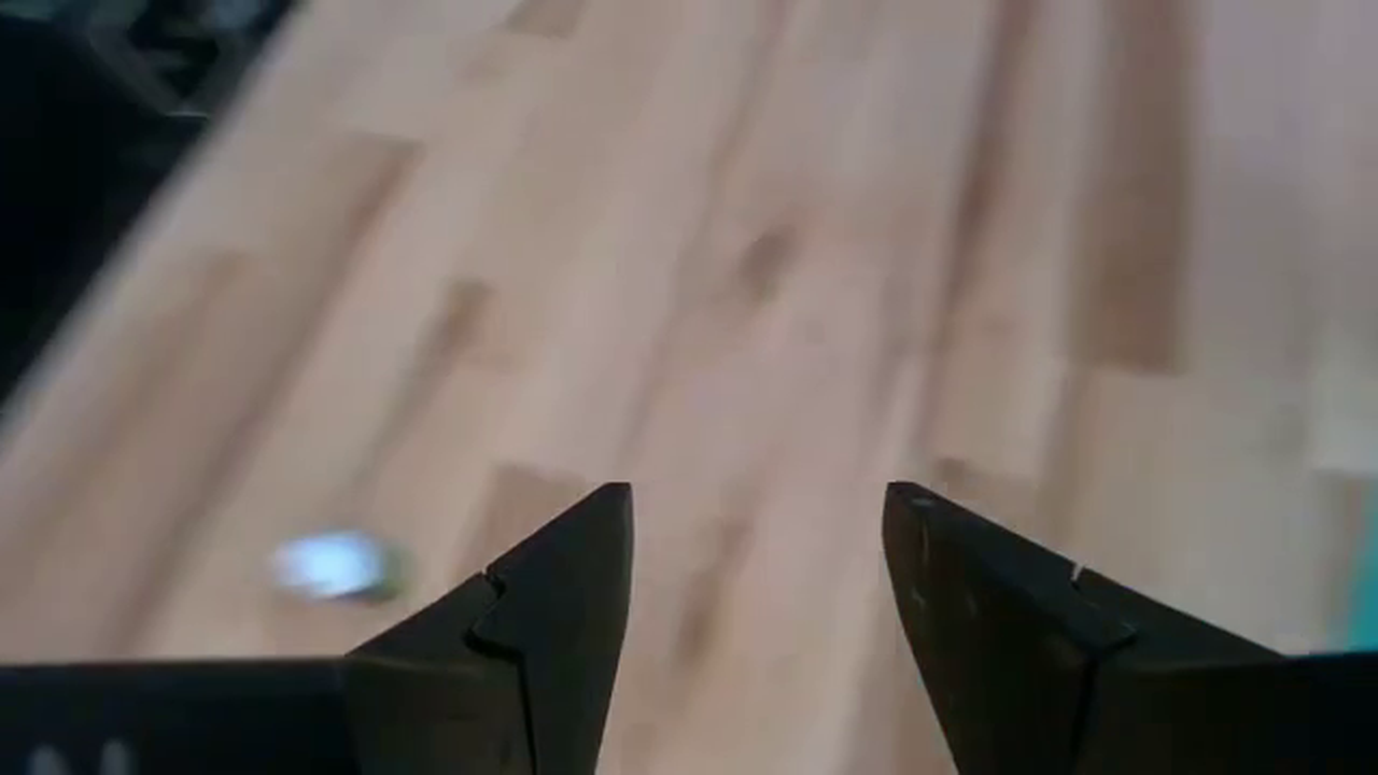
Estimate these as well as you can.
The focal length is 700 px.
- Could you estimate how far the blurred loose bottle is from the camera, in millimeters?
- Roughly 196 mm from the viewpoint.
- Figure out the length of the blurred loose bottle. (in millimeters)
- around 44 mm
